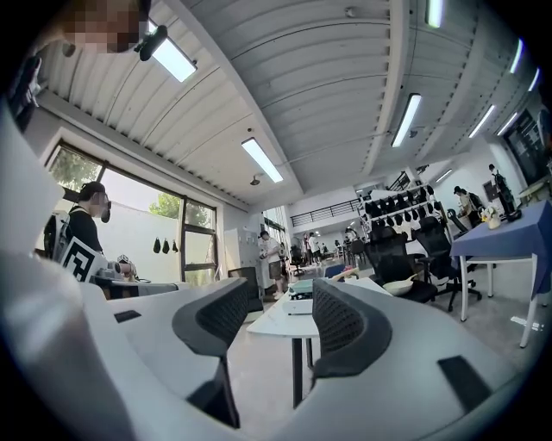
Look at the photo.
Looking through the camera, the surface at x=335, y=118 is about 1.735 m away.
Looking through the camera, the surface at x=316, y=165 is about 2.987 m away.
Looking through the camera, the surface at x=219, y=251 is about 3.125 m away.
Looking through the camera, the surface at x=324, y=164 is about 2.944 m away.
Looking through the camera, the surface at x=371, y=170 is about 3.199 m away.
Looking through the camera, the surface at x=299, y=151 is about 2.446 m away.
